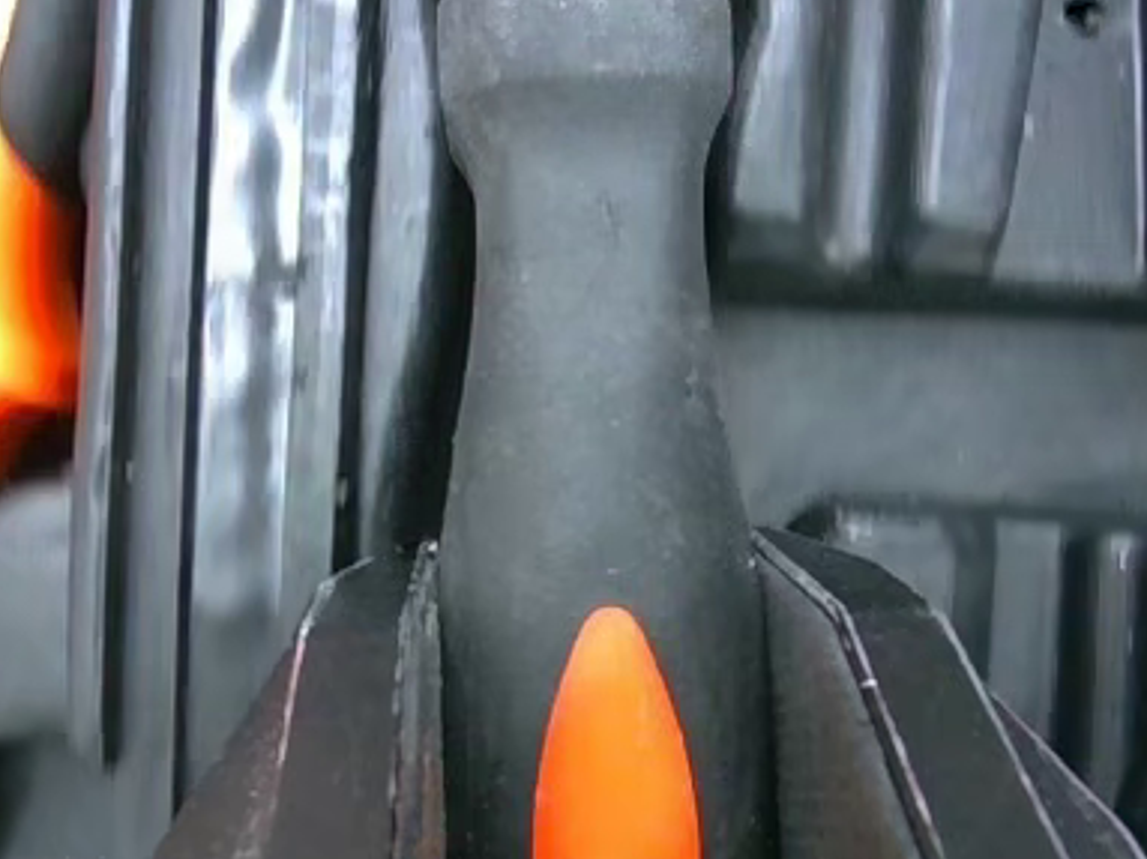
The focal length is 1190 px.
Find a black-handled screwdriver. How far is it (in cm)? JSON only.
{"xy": [606, 686], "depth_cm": 7.6}
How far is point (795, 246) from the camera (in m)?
0.098
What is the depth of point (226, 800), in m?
0.064
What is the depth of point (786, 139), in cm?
9.6
